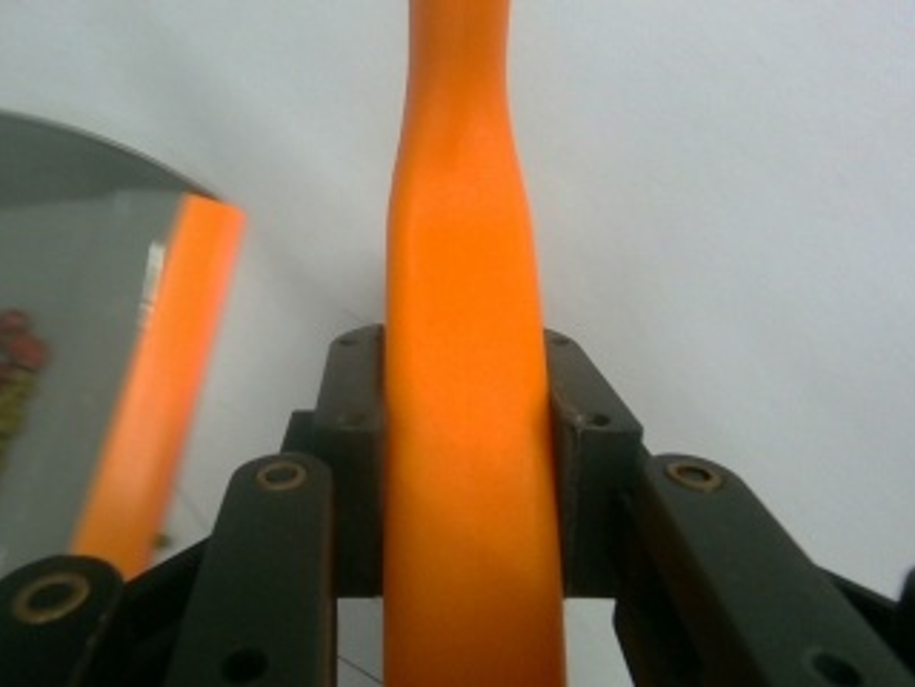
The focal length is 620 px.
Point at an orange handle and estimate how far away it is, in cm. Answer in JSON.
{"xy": [473, 585], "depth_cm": 7.4}
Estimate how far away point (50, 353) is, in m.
0.167
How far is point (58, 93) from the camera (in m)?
0.200
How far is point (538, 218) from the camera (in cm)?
18.5
